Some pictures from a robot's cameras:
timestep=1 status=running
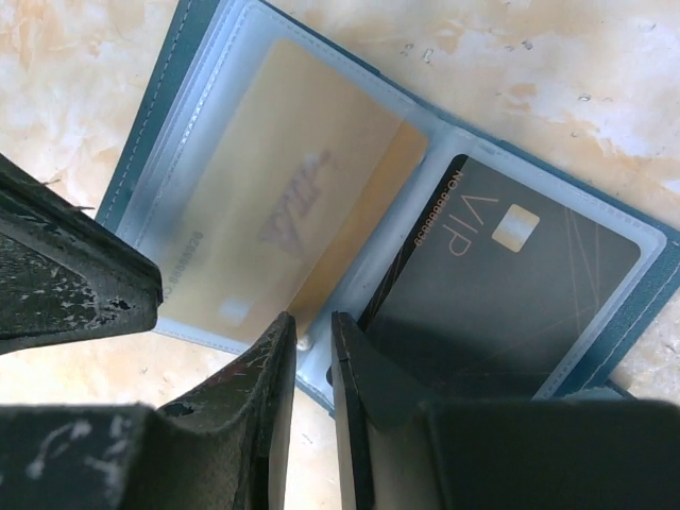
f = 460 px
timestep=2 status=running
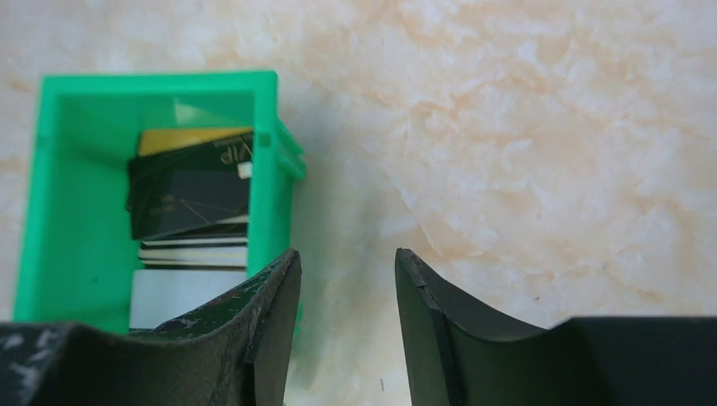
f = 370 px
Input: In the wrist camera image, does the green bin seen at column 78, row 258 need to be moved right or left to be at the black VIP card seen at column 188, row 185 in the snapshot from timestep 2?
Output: right
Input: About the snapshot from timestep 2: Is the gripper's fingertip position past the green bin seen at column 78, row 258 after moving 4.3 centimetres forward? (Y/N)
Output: Y
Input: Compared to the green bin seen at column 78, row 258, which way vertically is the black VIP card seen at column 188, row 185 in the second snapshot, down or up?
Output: up
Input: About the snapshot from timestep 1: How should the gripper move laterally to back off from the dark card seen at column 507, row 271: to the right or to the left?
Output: left
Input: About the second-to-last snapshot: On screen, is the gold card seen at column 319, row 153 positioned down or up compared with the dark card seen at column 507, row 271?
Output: up
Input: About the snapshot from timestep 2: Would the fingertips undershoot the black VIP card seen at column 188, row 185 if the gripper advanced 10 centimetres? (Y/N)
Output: N
